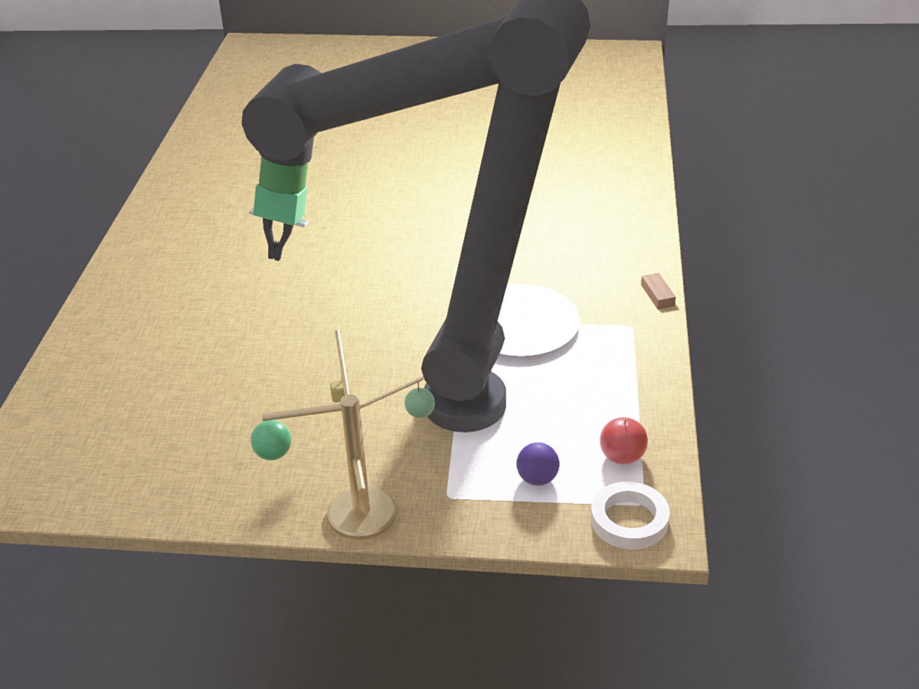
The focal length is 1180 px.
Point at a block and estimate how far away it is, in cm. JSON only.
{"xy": [658, 291], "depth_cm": 216.7}
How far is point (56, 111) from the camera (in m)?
4.640
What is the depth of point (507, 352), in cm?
204.4
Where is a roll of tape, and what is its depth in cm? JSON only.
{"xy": [625, 533], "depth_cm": 169.7}
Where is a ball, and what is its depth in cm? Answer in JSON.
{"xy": [419, 403], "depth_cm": 163.5}
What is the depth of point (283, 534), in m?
1.744
